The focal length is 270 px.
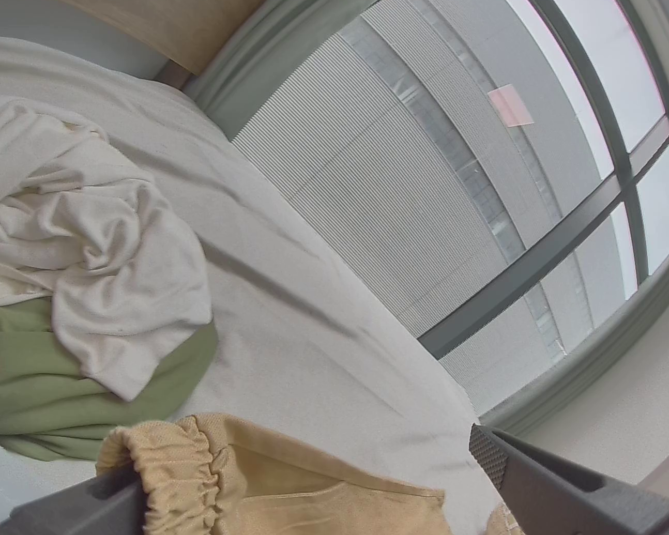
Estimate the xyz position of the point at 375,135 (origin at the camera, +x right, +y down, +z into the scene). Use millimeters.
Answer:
(163, -534, 1030)

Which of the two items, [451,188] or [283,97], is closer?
[283,97]

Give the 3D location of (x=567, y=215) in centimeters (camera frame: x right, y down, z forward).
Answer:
(127.7, -32.0, 118.7)

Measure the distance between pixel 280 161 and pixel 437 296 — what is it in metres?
0.963

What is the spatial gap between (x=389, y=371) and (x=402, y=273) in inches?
29.12

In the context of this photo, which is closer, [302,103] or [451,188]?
[302,103]

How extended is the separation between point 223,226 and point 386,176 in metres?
0.850

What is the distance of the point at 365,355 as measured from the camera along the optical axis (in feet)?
1.656

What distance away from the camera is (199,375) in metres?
0.188

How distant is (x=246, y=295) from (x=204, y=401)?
160mm

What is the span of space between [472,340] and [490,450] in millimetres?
1436

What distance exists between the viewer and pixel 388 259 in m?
1.206

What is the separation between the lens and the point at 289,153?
3.358 ft

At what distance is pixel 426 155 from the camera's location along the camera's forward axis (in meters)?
1.065

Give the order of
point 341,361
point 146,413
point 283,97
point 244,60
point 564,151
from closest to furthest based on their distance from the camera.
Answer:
point 146,413 → point 341,361 → point 244,60 → point 283,97 → point 564,151

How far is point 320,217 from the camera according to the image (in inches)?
43.91

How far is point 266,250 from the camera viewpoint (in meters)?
0.465

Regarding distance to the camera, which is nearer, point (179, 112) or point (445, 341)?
point (179, 112)

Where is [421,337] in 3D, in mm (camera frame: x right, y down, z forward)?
(476, 376, 1382)

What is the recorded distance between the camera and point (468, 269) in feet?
4.123

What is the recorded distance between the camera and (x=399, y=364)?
2.192 feet

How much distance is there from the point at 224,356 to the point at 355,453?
0.188 metres

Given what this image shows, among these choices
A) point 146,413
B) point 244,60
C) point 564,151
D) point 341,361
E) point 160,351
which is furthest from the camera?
point 564,151
